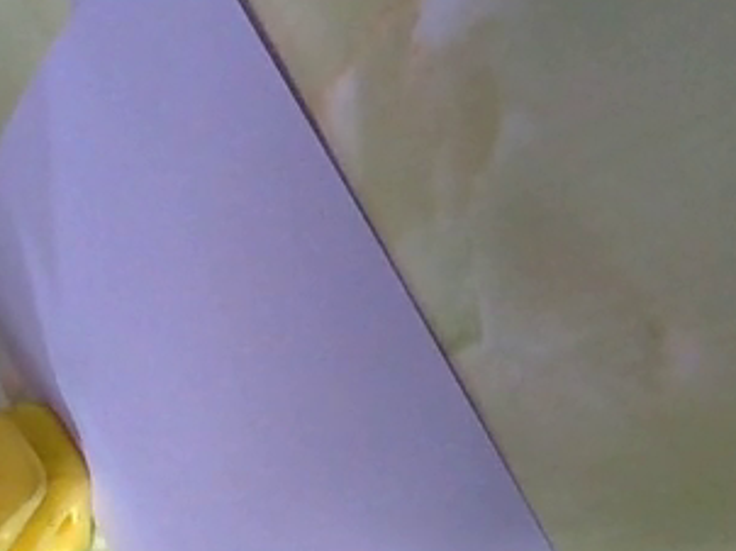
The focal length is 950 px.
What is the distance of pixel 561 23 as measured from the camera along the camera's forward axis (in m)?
0.075

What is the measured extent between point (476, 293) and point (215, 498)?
6.6cm

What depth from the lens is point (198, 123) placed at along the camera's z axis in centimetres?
11.4

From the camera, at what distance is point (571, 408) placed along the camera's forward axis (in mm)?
86

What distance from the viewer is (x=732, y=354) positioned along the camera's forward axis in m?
0.072

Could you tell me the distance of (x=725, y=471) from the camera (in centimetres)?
7.6

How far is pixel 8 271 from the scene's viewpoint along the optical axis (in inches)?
6.50

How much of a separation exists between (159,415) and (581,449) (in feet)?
0.250

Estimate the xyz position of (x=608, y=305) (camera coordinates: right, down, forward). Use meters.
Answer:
(0.021, 0.003, 0.080)

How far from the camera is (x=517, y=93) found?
0.264 feet

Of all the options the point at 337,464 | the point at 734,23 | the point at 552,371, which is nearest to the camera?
the point at 734,23

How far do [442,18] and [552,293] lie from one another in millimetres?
26

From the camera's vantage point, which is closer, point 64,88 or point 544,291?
point 544,291

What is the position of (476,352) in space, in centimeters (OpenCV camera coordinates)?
(1.1, 0.8, 9.3)

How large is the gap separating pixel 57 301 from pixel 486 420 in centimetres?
8.6

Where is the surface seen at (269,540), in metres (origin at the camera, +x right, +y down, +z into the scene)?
(-0.014, 0.037, 0.132)

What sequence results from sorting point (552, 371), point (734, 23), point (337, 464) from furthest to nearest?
point (337, 464), point (552, 371), point (734, 23)

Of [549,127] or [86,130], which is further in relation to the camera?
[86,130]

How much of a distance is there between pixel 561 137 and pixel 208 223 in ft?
0.176

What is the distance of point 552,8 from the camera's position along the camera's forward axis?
0.248 feet

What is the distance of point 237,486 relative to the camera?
134 millimetres

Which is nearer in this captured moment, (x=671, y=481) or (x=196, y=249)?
(x=671, y=481)

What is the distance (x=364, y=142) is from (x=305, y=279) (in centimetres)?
2.0
